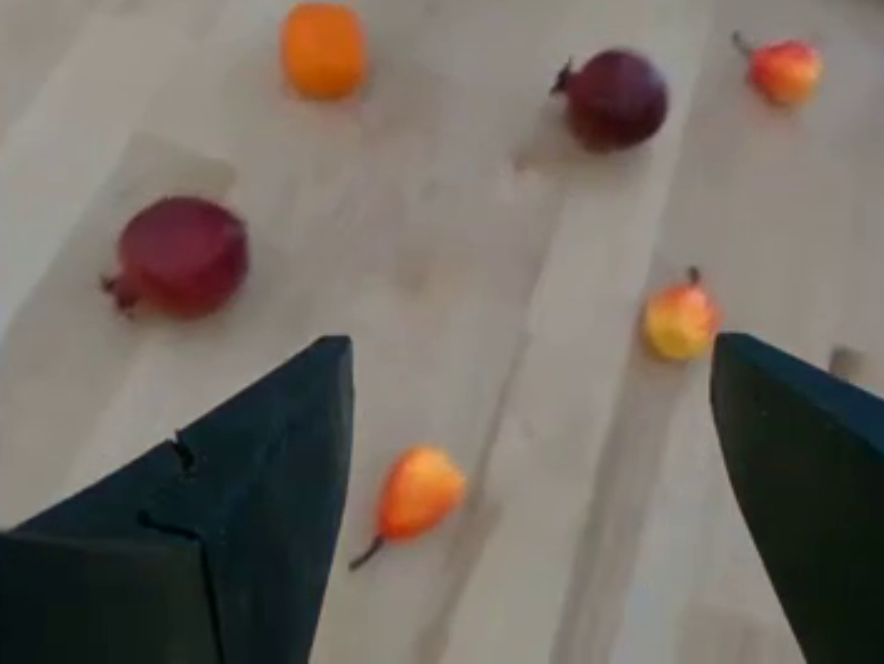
Could you check if the dark red ball is to the left or right of the small pear-shaped fruit seen at (414, 497) in this image? left
Based on this camera view, which vertical direction (down or up) increases the gripper's clearance from the small pear-shaped fruit seen at (414, 497)? up
